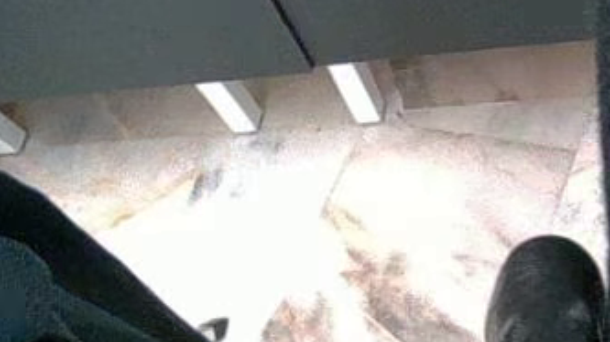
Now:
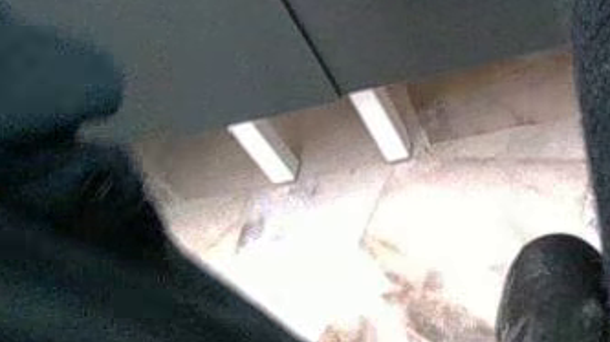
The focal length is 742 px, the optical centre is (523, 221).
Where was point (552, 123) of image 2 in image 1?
[536, 102]
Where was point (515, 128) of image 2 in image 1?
[497, 104]
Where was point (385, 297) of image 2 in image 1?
[345, 275]
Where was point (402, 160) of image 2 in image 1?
[372, 123]
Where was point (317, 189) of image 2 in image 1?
[280, 144]
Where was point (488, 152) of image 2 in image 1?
[465, 127]
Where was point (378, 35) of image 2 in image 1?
[358, 10]
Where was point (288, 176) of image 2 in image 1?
[250, 127]
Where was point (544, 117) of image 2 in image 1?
[529, 95]
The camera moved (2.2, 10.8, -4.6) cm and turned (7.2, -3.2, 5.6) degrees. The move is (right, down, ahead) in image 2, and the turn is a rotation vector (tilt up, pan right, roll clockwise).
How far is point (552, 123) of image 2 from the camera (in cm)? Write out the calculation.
In image 1: (536, 102)
Lens distortion: small
Corrected for the turn = (536, 102) rotated by (-7.2, 3.2, -5.6) degrees = (570, 193)
Shift in y = 193 - 123 = 70 px
Pixels from centre = 193 - 221 = -28 px
Depth = (focal length * move down - pixels from centre * move ahead) / shift = (742 * 10.8 - (-28) * (-4.6)) / 70 = (8013.6 - 128.8) / 70 = 7884.8 / 70 = 112.6 cm
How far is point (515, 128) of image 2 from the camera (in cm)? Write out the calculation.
In image 1: (497, 104)
Lens distortion: small
Corrected for the turn = (497, 104) rotated by (-7.2, 3.2, -5.6) degrees = (532, 199)
Shift in y = 199 - 128 = 71 px
Pixels from centre = 199 - 221 = -22 px
Depth = (focal length * move down - pixels from centre * move ahead) / shift = (742 * 10.8 - (-22) * (-4.6)) / 71 = (8013.6 - 101.2) / 71 = 7912.4 / 71 = 111.4 cm
